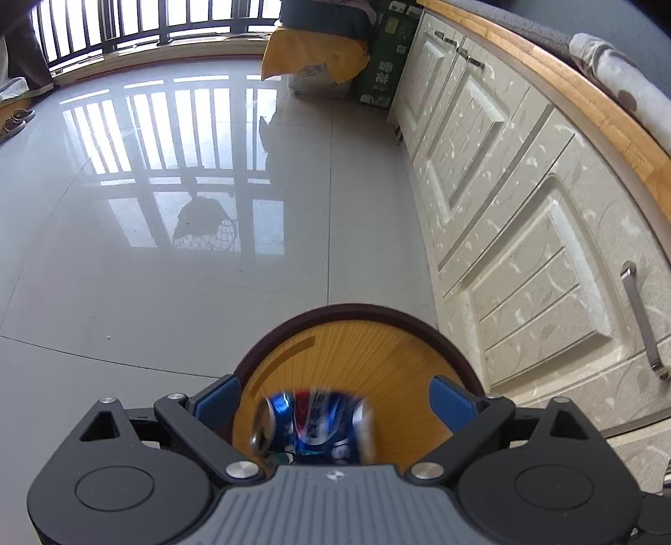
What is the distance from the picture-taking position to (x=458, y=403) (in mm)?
112

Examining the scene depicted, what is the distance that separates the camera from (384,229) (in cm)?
70.8

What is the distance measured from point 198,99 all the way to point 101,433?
49.13 inches

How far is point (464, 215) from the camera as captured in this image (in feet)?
1.593

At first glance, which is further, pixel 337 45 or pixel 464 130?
pixel 337 45

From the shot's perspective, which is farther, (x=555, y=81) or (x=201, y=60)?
(x=201, y=60)

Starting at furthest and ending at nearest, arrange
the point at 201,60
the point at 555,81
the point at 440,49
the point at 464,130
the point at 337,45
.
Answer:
the point at 201,60
the point at 337,45
the point at 440,49
the point at 464,130
the point at 555,81

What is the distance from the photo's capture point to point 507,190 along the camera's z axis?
36.5 cm

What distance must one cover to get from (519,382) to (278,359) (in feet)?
0.926

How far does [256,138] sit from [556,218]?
82.6 centimetres

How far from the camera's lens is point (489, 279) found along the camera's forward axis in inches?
16.19

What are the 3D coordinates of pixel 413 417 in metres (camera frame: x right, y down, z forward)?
(0.100, 0.144, 0.375)

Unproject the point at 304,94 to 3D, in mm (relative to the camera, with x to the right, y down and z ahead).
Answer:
(-118, -801, 991)

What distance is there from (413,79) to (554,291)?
30.17 inches

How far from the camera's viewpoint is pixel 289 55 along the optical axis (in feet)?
2.544

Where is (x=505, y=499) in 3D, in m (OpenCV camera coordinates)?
(0.033, 0.038, 0.046)

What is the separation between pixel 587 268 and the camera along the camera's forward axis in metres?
0.232

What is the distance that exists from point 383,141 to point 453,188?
481 mm

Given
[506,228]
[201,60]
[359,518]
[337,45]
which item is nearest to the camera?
[359,518]

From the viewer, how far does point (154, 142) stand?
2.487 ft

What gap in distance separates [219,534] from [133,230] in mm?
743

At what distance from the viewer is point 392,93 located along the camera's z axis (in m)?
0.943

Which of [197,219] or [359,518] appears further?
[197,219]
